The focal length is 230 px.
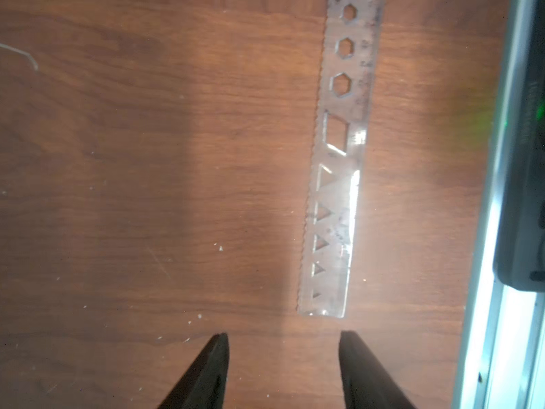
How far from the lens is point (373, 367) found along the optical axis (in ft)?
0.222

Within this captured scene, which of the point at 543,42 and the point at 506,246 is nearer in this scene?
the point at 543,42

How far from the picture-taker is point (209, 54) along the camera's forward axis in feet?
0.457

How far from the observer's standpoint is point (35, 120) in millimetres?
149

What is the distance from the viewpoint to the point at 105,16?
5.52 inches

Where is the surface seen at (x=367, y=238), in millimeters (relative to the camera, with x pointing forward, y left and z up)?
(145, -62, -21)

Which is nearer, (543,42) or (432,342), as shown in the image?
(543,42)

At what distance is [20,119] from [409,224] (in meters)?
0.249

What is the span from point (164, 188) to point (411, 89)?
0.534 feet

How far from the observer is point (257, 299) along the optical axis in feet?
0.503

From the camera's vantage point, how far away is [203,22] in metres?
0.137

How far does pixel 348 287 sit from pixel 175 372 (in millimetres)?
131

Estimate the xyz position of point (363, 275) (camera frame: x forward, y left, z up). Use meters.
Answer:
(0.148, -0.061, -0.045)

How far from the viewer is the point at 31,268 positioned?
16.0cm

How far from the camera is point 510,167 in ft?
0.430

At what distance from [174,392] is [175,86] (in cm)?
14.2

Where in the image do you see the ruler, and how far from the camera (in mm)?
[336,176], 142 mm
